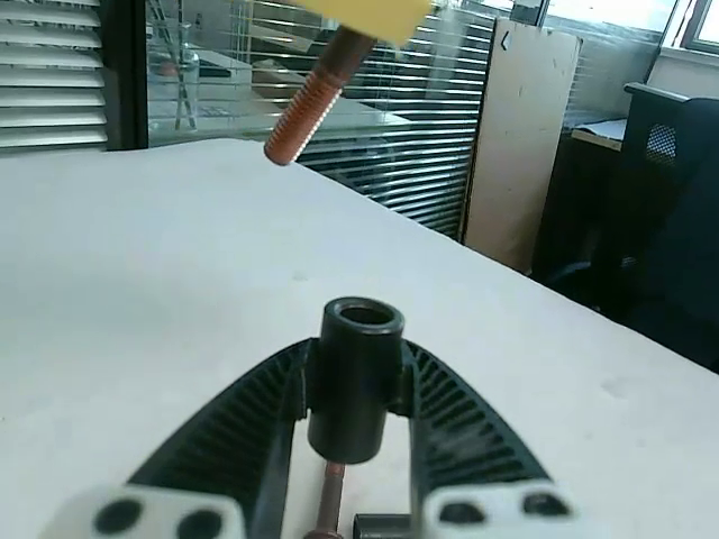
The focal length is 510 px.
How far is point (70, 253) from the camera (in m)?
0.437
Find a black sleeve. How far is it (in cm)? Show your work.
Location: (356, 394)
Edge pixels: (351, 464), (360, 297)
Size in pixels = √((360 − 351)² + (464 − 297)²) = 167 px
Physical size ≈ 4.4 cm
Depth = focal length × physical size ÷ size in pixels = 510 × 4.4 ÷ 167 = 13.4 cm
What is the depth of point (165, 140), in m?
0.798
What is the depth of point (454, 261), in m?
0.566
